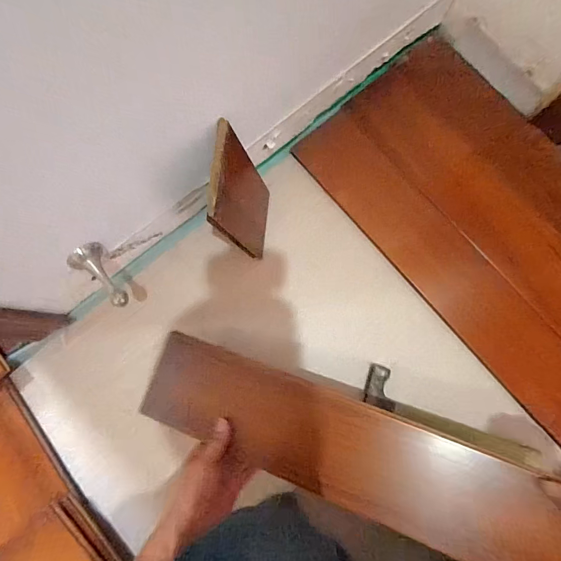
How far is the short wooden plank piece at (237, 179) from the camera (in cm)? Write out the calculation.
Opposite edges: (221, 118), (260, 258)
Real size ≈ 21.3 cm
Size in pixels = √((260 − 221)² + (258 − 118)²) = 145 px
Focal length ≈ 360 px
Distance from the camera = focal length × real size ÷ size in pixels = 360 × 21.3 ÷ 145 = 52.9 cm
